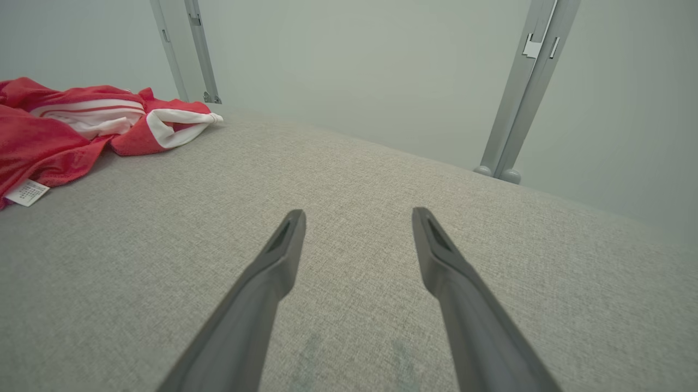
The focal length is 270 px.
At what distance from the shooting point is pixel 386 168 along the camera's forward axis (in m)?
0.304

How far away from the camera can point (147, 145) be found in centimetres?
30.5

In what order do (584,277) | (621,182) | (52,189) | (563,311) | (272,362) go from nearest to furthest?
(272,362)
(563,311)
(584,277)
(52,189)
(621,182)

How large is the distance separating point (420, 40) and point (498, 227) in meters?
0.460

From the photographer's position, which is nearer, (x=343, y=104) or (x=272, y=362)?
(x=272, y=362)

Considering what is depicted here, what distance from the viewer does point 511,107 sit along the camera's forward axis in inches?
19.96

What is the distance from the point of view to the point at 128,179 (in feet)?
0.893

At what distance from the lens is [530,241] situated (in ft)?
0.701

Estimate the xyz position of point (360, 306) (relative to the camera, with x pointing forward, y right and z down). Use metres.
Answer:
(0.157, 0.007, 0.066)

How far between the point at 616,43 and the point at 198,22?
1.056m

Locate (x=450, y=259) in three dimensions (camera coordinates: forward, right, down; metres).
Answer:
(0.077, 0.029, 0.018)

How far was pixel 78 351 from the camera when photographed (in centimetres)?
13.6

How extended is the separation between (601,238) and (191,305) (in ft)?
1.045

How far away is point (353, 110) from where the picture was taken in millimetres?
691

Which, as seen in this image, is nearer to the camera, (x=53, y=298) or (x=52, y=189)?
(x=53, y=298)

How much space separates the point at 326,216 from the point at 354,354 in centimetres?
11.0

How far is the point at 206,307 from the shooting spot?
155 millimetres

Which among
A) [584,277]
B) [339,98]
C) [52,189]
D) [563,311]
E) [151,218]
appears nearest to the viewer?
[563,311]

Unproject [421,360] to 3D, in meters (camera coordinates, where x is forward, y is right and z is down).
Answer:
(0.135, 0.037, 0.084)

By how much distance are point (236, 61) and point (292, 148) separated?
0.681m

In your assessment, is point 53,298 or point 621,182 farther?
point 621,182

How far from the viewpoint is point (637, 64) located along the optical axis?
15.49 inches

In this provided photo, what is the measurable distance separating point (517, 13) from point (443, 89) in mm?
168
